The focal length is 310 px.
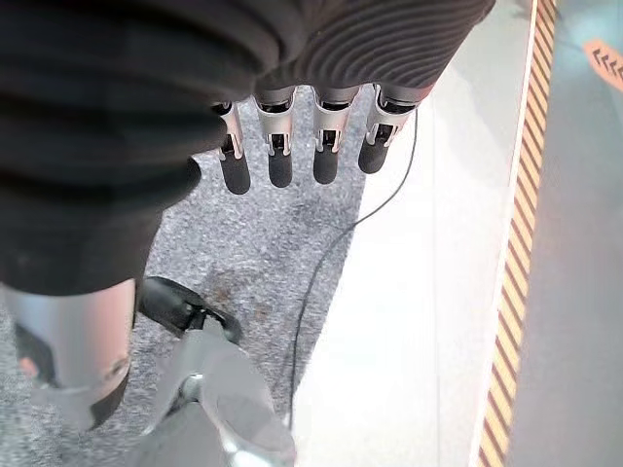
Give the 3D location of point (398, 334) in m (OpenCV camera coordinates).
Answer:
(0.227, 0.188, 0.694)

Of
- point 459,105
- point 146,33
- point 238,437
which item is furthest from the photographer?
point 459,105

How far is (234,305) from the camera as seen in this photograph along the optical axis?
582mm

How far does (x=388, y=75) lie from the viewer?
10.4 centimetres

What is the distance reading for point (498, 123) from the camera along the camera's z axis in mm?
896

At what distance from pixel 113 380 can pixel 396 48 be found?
0.12 m

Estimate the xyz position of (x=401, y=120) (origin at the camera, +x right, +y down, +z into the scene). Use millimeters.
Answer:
(49, -61, 145)

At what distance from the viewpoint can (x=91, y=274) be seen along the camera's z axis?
0.05m

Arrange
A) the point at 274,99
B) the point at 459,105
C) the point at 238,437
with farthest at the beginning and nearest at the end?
the point at 459,105, the point at 238,437, the point at 274,99

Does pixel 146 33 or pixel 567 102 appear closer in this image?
pixel 146 33

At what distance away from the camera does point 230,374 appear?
0.30 metres

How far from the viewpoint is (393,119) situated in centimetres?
14.3

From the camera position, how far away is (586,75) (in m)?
1.05

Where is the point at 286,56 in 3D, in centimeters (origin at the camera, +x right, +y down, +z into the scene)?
(-0.3, -4.9, 7.8)

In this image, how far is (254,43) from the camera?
0.204ft

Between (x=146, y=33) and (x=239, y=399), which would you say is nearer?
(x=146, y=33)

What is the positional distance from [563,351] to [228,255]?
2.985ft

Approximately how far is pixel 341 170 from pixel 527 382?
70.4 cm

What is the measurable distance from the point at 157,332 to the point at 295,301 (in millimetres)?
257

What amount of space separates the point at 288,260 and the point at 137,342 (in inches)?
12.05

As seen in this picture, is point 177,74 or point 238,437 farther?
point 238,437

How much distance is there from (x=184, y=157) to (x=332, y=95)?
9.5 centimetres

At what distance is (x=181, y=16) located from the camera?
0.149ft
